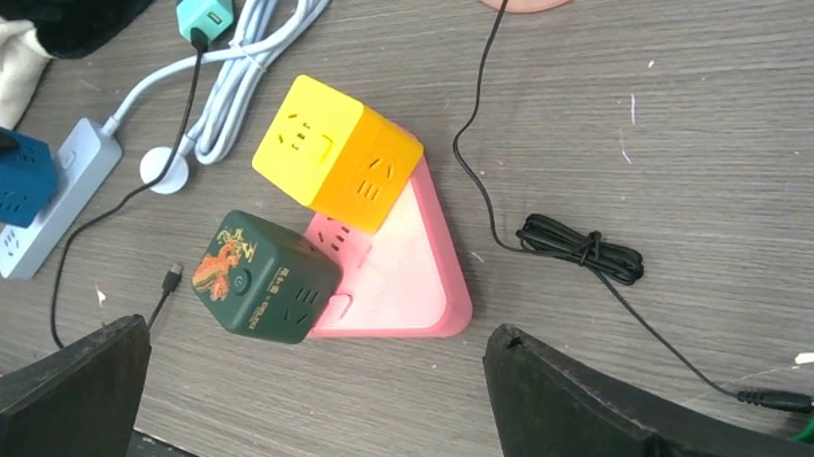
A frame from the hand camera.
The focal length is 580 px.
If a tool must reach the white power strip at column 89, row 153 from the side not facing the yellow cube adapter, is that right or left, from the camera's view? Left.
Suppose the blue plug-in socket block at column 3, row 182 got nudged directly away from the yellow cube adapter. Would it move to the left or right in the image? Left.
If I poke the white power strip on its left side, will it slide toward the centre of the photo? Yes.
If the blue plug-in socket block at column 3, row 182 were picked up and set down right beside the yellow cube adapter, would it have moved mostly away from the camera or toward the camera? Toward the camera.
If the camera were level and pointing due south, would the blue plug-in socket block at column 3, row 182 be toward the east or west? East.
